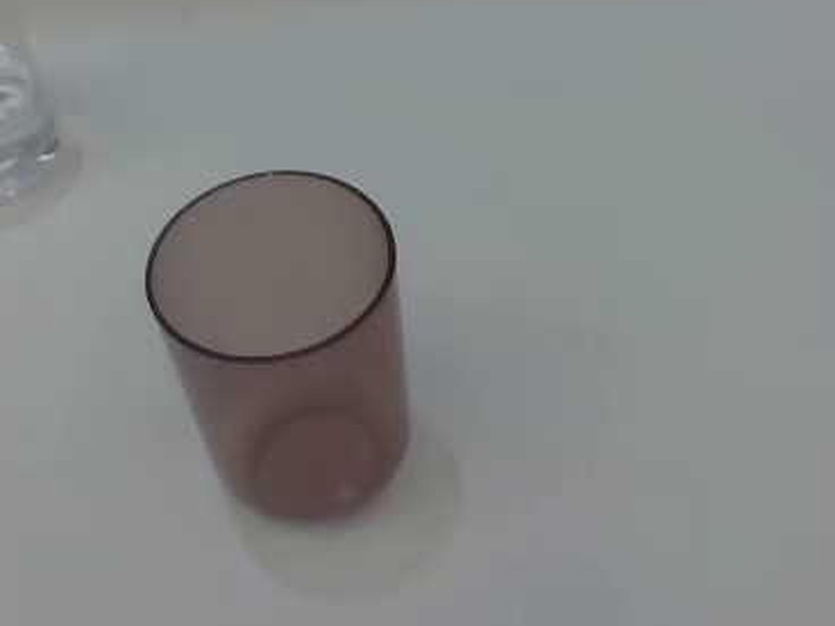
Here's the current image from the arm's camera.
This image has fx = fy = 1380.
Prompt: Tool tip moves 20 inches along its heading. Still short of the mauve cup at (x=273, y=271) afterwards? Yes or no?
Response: no

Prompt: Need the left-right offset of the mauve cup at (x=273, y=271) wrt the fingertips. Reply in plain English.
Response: Taken left-right from the claw, the mauve cup at (x=273, y=271) is located 4.0 centimetres to the left.

